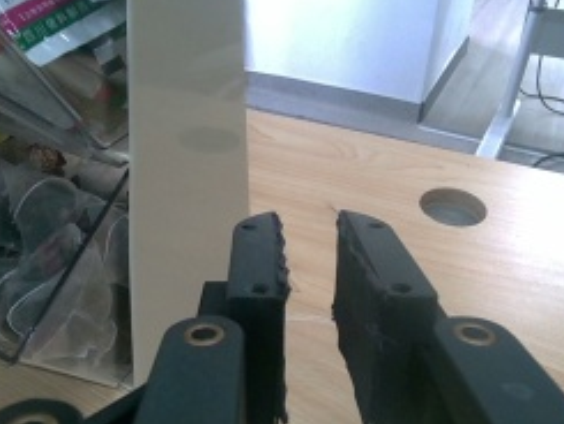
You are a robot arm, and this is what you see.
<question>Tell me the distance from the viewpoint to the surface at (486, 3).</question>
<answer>9.7 feet.</answer>
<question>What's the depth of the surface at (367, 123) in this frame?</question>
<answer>6.0 feet.</answer>
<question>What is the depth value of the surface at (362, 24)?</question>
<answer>5.7 feet.</answer>
